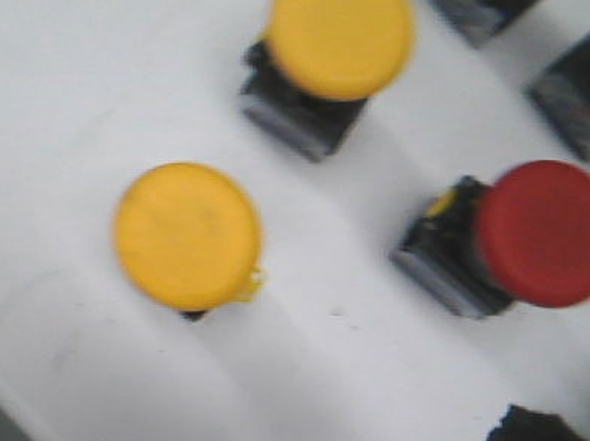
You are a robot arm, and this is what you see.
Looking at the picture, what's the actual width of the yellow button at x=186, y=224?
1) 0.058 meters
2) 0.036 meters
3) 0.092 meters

2)

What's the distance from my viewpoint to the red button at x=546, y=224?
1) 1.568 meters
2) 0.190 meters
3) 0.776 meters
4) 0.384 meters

2)

